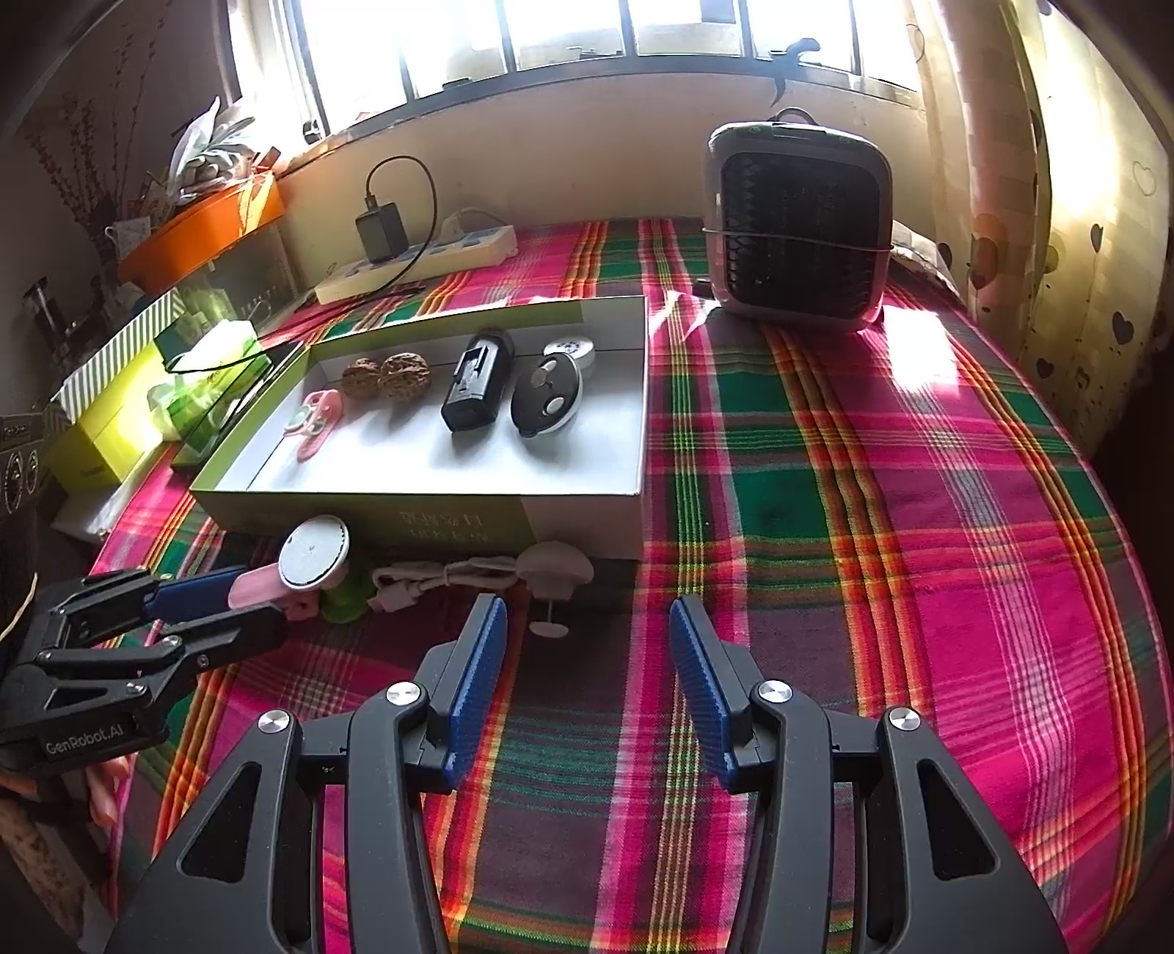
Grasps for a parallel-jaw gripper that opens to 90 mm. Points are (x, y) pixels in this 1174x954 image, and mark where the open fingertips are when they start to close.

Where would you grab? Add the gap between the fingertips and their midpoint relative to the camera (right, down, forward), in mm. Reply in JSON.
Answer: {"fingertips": [[490, 423], [605, 396]], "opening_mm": 58, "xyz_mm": [-17, -40, 216]}

